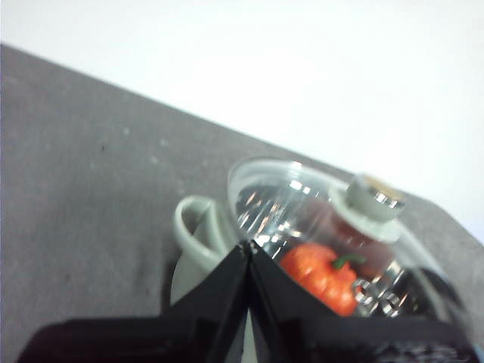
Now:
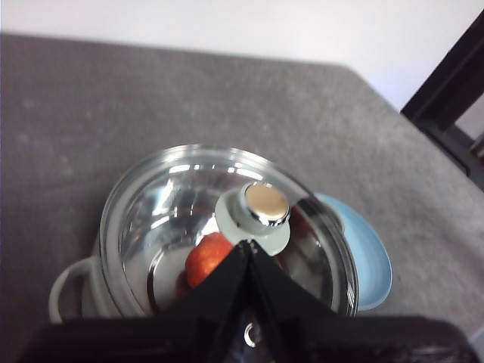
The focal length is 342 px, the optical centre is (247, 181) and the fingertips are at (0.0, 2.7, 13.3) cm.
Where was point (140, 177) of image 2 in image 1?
[252, 174]
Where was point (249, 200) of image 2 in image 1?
[365, 180]
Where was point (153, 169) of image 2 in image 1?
[264, 170]
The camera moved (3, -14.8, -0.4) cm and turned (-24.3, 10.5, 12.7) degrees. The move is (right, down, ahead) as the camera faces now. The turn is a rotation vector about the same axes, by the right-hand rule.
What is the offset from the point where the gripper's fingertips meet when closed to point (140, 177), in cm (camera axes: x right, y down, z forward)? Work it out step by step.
Same point in image 1: (252, 174)
Lens distortion: small
Without the rotation = (252, 174) rotated by (24.3, -10.5, -12.7) degrees = (166, 24)
Parallax in y = 24 - 177 = -153 px
Pixels from centre = 24 - 181 = -157 px
Depth = (focal length · move down - pixels from centre · move ahead) / parallax = (342 · (-14.8) - (-157) · (-0.4)) / (-153) = (-5061.6 - 62.8) / (-153) = -5124.4 / (-153) = 33.5 cm
Right of the camera = (x - centre x) · depth / focal length = (140 - 247) · 33.5 / 342 = -10.5 cm
Down from the camera = (y - centre y) · depth / focal length = (177 - 181) · 33.5 / 342 = -0.4 cm
From the fingertips = (right, down, depth) - fingertips = (-10.5, -0.4, 33.5) - (0.0, 2.7, 13.3) = (-10.5, -3.1, 20.2) cm
If I closed now, would that point be between the fingertips? no
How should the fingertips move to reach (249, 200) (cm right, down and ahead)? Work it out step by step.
Same point in image 1: (365, 180)
Lens distortion: small
Without the rotation = (365, 180) rotated by (24.3, -10.5, -12.7) degrees = (287, 8)
Parallax in y = 8 - 200 = -192 px
Pixels from centre = 8 - 181 = -173 px
Depth = (focal length · move down - pixels from centre · move ahead) / parallax = (342 · (-14.8) - (-173) · (-0.4)) / (-192) = (-5061.6 - 69.2) / (-192) = -5130.8 / (-192) = 26.7 cm
Right of the camera = (x - centre x) · depth / focal length = (249 - 247) · 26.7 / 342 = 0.2 cm
Down from the camera = (y - centre y) · depth / focal length = (200 - 181) · 26.7 / 342 = 1.5 cm
From the fingertips = (right, down, depth) - fingertips = (0.2, 1.5, 26.7) - (0.0, 2.7, 13.3) = (0.2, -1.2, 13.4) cm
If I closed now, would that point be between the fingertips? no
